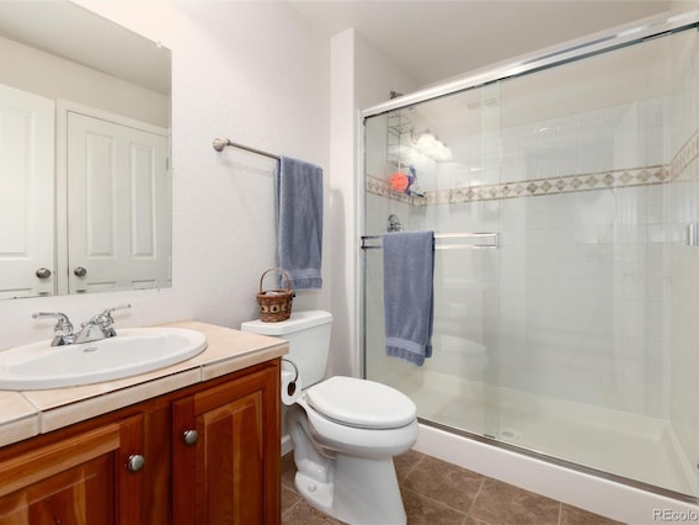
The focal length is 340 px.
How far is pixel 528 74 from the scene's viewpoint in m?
1.65

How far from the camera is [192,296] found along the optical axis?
4.45 feet

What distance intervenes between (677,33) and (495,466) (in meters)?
1.94

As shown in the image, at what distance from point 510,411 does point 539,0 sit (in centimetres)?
225

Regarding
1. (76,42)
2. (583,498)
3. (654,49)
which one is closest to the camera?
(76,42)

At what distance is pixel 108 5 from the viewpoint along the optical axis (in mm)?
1132

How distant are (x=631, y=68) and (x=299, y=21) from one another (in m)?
1.83

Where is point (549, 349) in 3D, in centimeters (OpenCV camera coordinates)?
(125, 54, 218)

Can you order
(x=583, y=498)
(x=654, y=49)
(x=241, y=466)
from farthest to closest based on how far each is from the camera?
(x=654, y=49)
(x=583, y=498)
(x=241, y=466)

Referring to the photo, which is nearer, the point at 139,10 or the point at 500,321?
the point at 139,10

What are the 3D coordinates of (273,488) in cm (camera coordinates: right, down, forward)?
(-22, 66, 99)

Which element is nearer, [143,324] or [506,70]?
[143,324]

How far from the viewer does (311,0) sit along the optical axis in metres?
1.76

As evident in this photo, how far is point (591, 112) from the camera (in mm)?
2059

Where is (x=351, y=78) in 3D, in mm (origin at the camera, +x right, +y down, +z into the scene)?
(8, -1092, 2023)

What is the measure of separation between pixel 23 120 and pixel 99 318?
0.61 m

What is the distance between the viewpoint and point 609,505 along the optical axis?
4.48ft

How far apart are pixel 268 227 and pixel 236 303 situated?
41 centimetres

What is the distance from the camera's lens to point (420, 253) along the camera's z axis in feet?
5.97

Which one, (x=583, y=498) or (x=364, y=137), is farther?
(x=364, y=137)

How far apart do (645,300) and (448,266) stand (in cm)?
105

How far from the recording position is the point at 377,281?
2097 mm

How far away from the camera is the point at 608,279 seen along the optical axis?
203 centimetres
